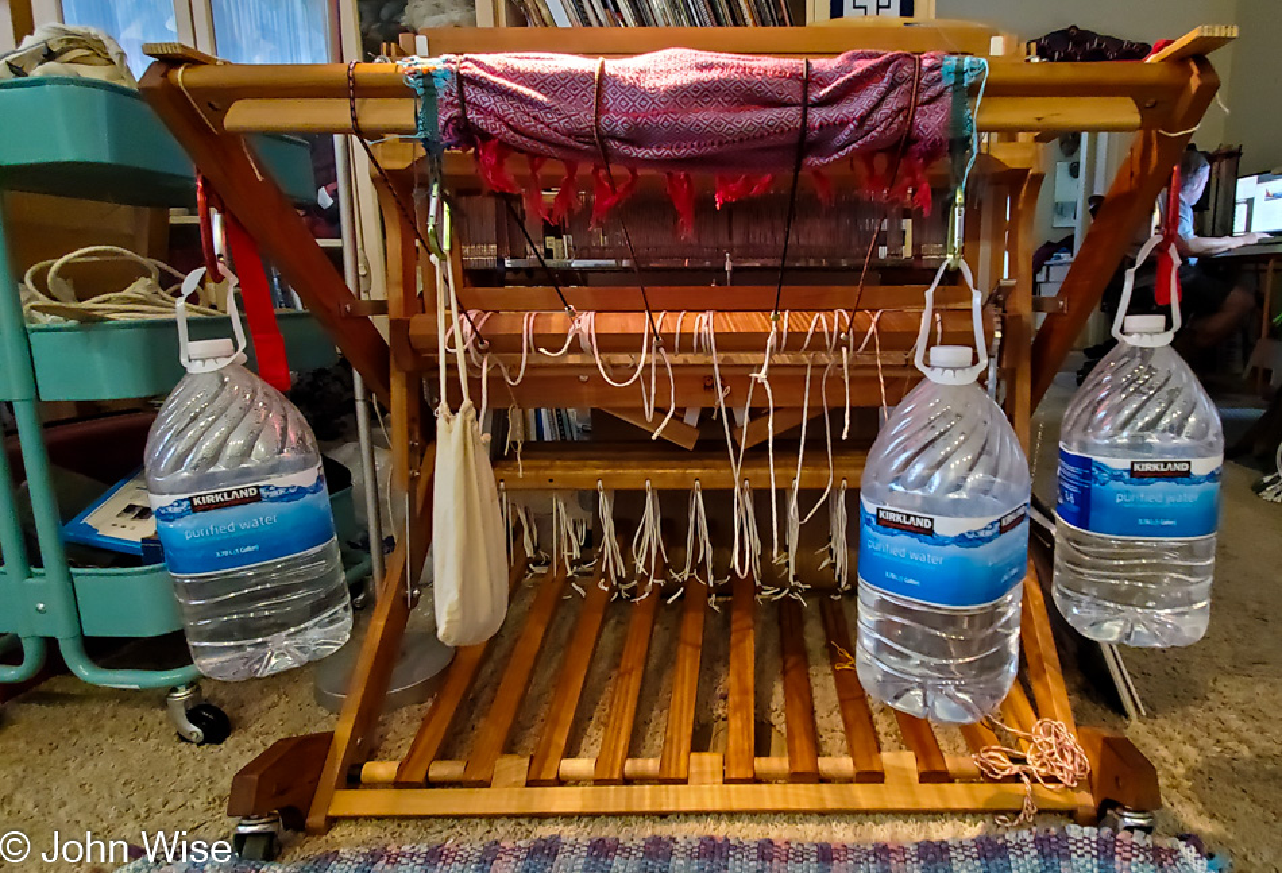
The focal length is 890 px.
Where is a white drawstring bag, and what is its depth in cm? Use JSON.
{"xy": [464, 509], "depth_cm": 70.3}
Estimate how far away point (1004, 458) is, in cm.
72.8
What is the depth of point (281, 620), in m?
0.891
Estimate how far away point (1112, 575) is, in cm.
85.7
